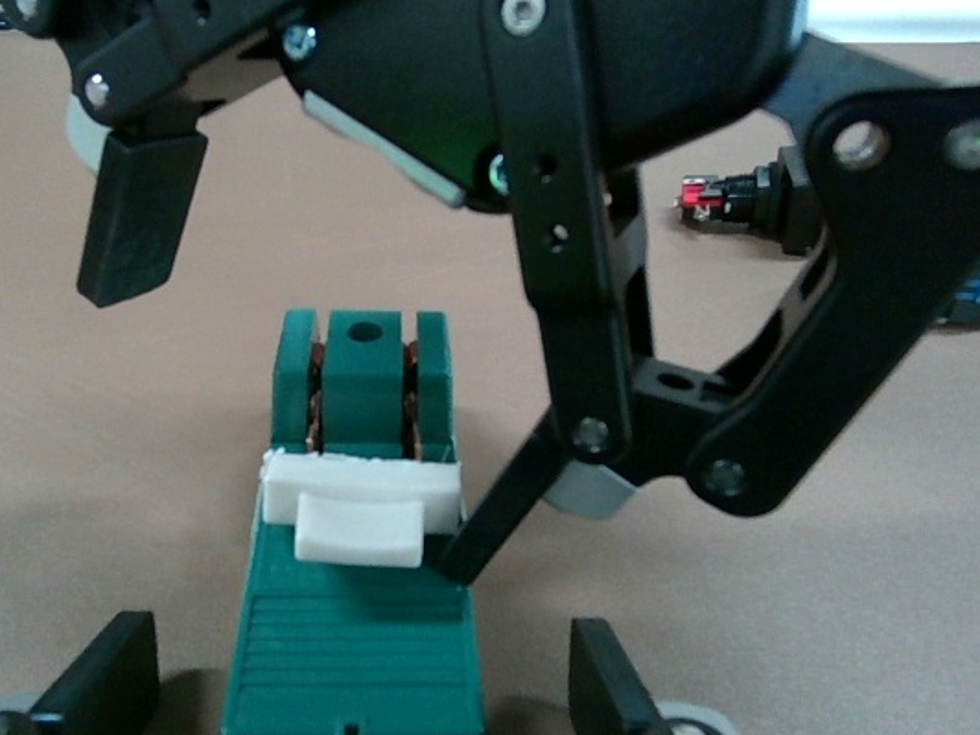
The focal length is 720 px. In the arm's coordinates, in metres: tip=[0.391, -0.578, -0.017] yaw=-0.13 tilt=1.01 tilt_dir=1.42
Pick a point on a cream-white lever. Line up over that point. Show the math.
Cream-white lever: pixel (360, 509)
Going straight down, the gripper lands at: (362, 659)
Error right in the picture ≈ 0.000 m
Error up in the picture ≈ -0.003 m
Picture right, in the arm's axes = (cos(yaw), sin(yaw)) = (cos(-0.13), sin(-0.13)) = (0.992, -0.130)
Picture up, in the arm's axes = (-sin(yaw), cos(yaw)) = (0.130, 0.992)
Move = error right × picture right + error up × picture up = 0.000 × (0.992, -0.130) + (-0.003) × (0.130, 0.992) = (0.000, -0.003) m
Goal = tip + move = (0.391, -0.578) + (0.000, -0.003) = (0.391, -0.581) m
Distance to move = √(0.000² + (-0.003)²) = 0.003 m
Lined up before moving (within 0.02 m)? 0.003 < 0.02, so yes
